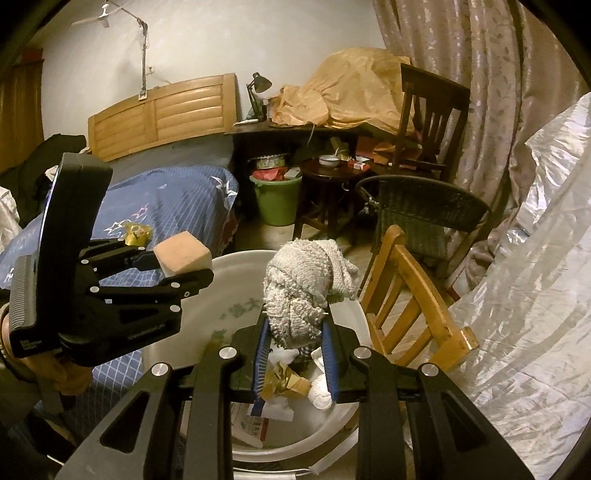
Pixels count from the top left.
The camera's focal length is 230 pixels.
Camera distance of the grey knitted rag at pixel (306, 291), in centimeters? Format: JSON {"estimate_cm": 11.4}
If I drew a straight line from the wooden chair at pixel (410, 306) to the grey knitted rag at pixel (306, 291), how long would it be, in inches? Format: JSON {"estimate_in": 11.0}
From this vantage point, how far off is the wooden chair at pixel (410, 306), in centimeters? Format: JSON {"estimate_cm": 31.9}
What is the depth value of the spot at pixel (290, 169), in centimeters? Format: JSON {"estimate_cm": 129.4}
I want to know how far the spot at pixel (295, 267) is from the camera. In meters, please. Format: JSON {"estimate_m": 0.118}
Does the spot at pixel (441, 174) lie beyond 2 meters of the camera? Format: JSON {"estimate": false}
